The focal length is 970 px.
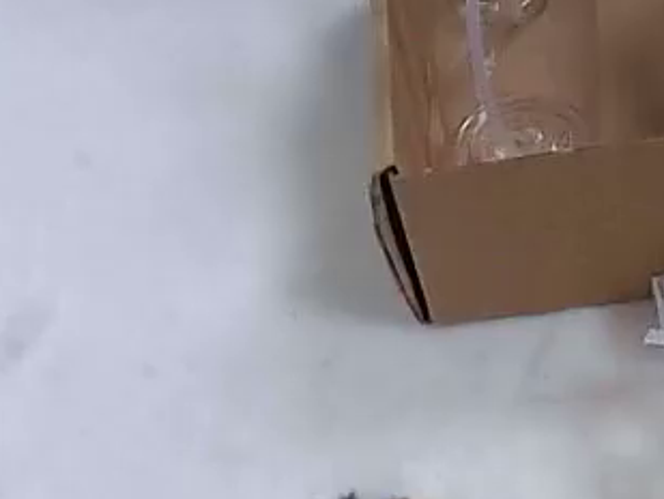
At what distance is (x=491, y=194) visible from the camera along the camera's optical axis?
0.245 metres

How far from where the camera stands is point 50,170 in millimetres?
375

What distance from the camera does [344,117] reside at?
0.351 metres

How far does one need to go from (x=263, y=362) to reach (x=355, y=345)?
2.8 cm

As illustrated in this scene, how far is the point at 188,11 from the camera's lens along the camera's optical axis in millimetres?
418

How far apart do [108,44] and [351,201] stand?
6.06 inches

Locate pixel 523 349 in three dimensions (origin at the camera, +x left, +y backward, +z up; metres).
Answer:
(-0.053, -0.266, -0.028)

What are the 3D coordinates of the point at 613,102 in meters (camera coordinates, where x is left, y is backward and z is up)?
(-0.100, -0.342, 0.052)

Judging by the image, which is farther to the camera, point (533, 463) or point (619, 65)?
point (619, 65)

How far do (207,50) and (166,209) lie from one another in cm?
8.4

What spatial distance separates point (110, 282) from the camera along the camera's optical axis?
328 millimetres

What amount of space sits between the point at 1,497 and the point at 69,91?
0.181 m

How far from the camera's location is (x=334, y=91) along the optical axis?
1.184 ft

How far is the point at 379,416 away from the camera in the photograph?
0.264m

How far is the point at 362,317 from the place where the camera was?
288 millimetres

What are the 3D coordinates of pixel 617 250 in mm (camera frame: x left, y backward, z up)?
(-77, -257, 0)

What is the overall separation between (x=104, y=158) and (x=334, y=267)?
0.115m

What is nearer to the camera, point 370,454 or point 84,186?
point 370,454

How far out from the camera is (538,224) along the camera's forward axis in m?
0.251
